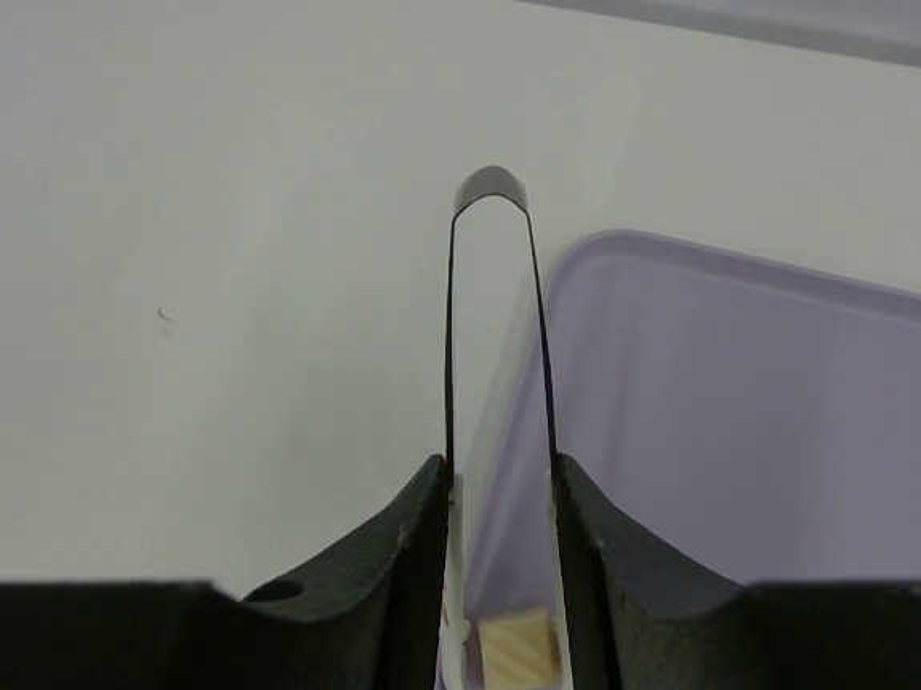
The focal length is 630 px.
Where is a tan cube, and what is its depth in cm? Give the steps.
Pixel: (518, 641)
Edge pixels: (482, 656), (556, 646)
Size in pixels = √((556 − 482)² + (656 − 646)²) = 75 px
Actual size ≈ 2.6 cm
Distance from the camera = focal length × actual size / size in pixels = 630 × 2.6 / 75 = 21.8 cm
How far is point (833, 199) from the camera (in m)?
0.294
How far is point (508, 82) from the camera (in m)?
0.325
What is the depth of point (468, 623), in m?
0.227
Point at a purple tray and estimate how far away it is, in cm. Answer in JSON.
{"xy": [795, 423], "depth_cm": 25.2}
